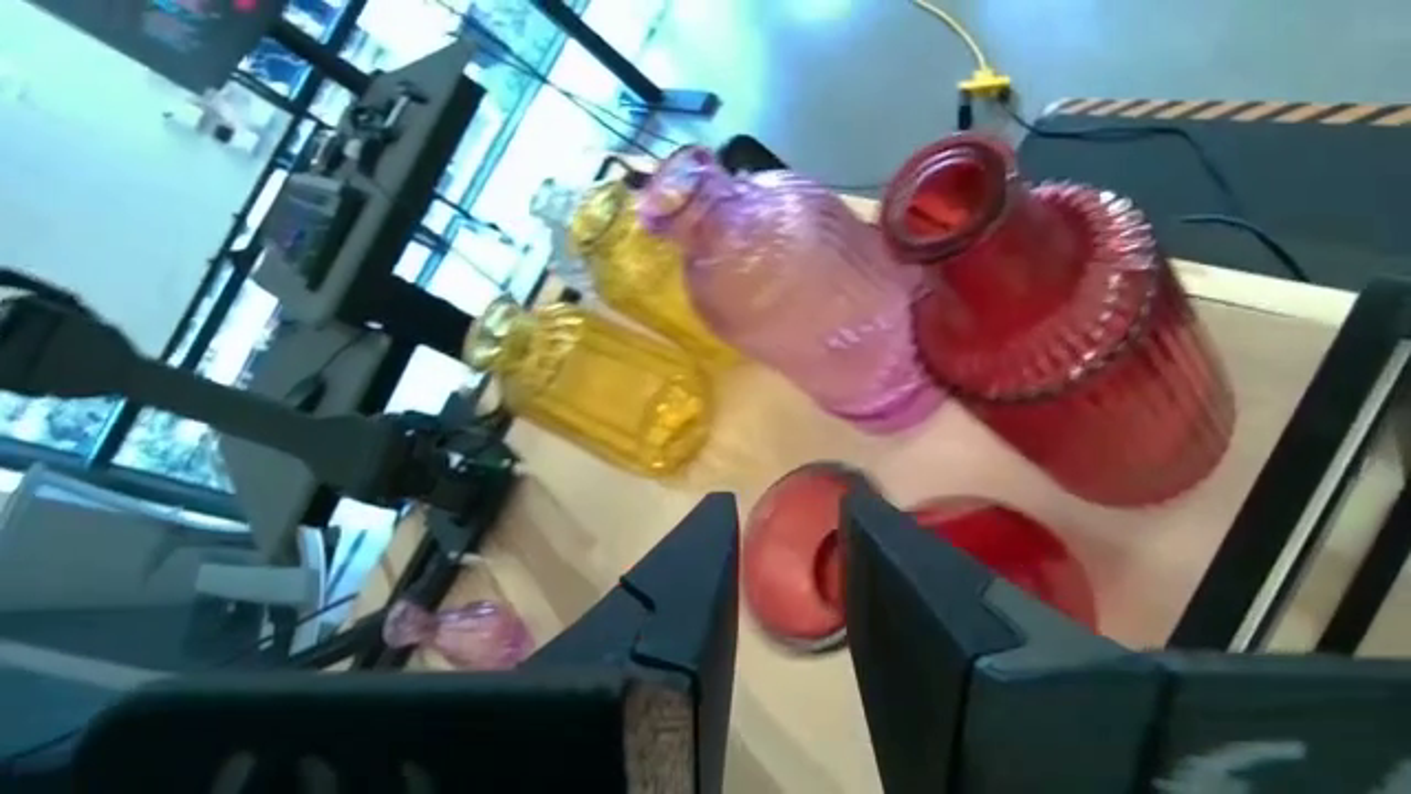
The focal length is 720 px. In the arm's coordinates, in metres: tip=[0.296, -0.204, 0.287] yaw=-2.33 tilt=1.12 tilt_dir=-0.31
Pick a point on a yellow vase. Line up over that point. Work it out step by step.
Yellow vase: at (600, 382)
Where the gripper would land: (1108, 678)
Error right in the image ≈ -0.149 m
Error up in the image ≈ 0.131 m
Image right, in the arm's axes = (cos(yaw), sin(yaw)) = (cos(-2.33), sin(-2.33)) = (-0.688, -0.725)
Image up, in the arm's axes = (-sin(yaw), cos(yaw)) = (0.725, -0.688)
Move = error right * image right + error up * image up = -0.149 * (-0.688, -0.725) + 0.131 * (0.725, -0.688) = (0.197, 0.018) m
Goal = tip + move = (0.296, -0.204) + (0.197, 0.018) = (0.493, -0.186) m
Length of the move = sqrt(0.197^2 + 0.018^2) = 0.198 m
Lined up before moving (within 0.02 m)? 0.198 >= 0.02, so no
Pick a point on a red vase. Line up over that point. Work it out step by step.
Red vase: at (1061, 338)
Where the gripper would land: (1108, 678)
Error right in the image ≈ 0.034 m, after correcting for the viewing angle (in raw pixels, the point is left of the landing spot)
Error up in the image ≈ 0.046 m
Image right, in the arm's axes = (cos(yaw), sin(yaw)) = (cos(-2.33), sin(-2.33)) = (-0.688, -0.725)
Image up, in the arm's axes = (-sin(yaw), cos(yaw)) = (0.725, -0.688)
Move = error right * image right + error up * image up = 0.034 * (-0.688, -0.725) + 0.046 * (0.725, -0.688) = (0.010, -0.056) m
Goal = tip + move = (0.296, -0.204) + (0.010, -0.056) = (0.306, -0.260) m
Length of the move = sqrt(0.010^2 + (-0.056)^2) = 0.057 m
Lined up before moving (within 0.02 m)? 0.057 >= 0.02, so no
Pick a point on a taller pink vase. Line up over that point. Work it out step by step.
Taller pink vase: at (796, 279)
Where the gripper would land: (1108, 678)
Error right in the image ≈ -0.031 m
Error up in the image ≈ 0.103 m
Image right, in the arm's axes = (cos(yaw), sin(yaw)) = (cos(-2.33), sin(-2.33)) = (-0.688, -0.725)
Image up, in the arm's axes = (-sin(yaw), cos(yaw)) = (0.725, -0.688)
Move = error right * image right + error up * image up = -0.031 * (-0.688, -0.725) + 0.103 * (0.725, -0.688) = (0.096, -0.048) m
Goal = tip + move = (0.296, -0.204) + (0.096, -0.048) = (0.392, -0.252) m
Length of the move = sqrt(0.096^2 + (-0.048)^2) = 0.107 m
Lined up before moving (within 0.02 m)? 0.107 >= 0.02, so no
